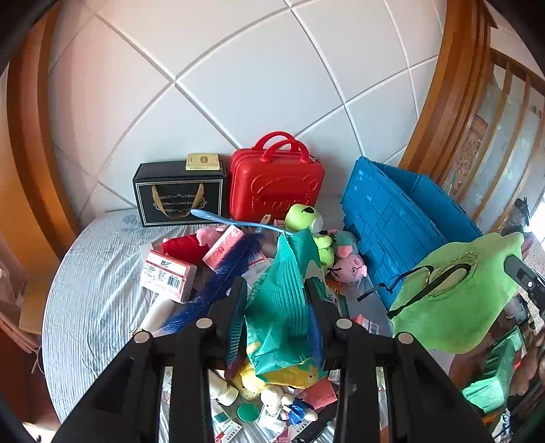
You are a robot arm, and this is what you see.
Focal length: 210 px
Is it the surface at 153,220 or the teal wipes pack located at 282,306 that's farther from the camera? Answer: the surface at 153,220
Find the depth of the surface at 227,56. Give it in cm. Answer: 43.7 cm
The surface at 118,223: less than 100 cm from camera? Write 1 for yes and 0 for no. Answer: 1
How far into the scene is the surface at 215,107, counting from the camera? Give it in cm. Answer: 54.2 cm
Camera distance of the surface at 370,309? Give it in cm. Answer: 54.5 cm
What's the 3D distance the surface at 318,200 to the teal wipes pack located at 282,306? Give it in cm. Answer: 84.4 cm
